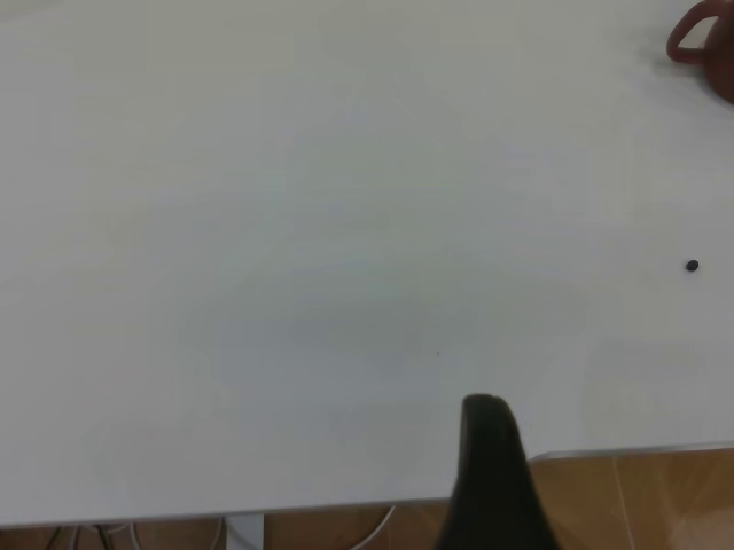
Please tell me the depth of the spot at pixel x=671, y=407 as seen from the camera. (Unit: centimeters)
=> 47.7 cm.
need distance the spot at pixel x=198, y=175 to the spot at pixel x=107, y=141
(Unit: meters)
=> 0.085 m.
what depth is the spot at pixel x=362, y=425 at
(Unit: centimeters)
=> 47.5 cm.
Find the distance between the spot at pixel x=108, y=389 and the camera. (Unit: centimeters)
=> 48.9 cm.
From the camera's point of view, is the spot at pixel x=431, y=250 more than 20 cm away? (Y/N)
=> Y.
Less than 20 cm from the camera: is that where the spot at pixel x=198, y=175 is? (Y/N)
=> N.
